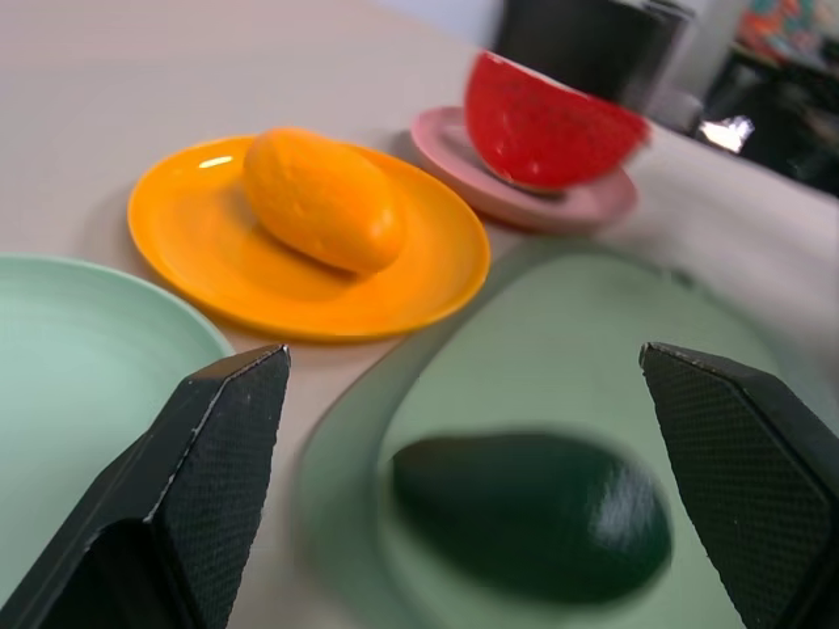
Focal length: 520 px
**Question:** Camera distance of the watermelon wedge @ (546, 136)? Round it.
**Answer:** around 38 cm

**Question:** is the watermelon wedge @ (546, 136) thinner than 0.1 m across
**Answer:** yes

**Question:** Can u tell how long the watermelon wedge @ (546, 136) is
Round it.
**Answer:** around 13 cm

